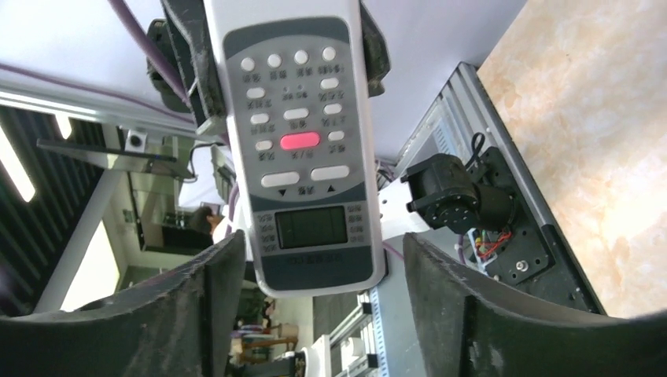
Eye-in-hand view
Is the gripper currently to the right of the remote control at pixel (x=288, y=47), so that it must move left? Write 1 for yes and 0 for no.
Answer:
1
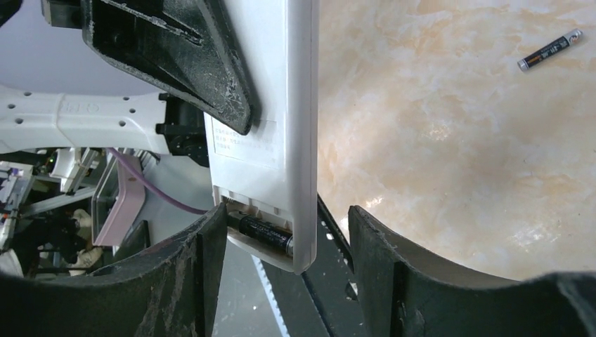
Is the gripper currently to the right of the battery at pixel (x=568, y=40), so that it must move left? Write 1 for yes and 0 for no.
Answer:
0
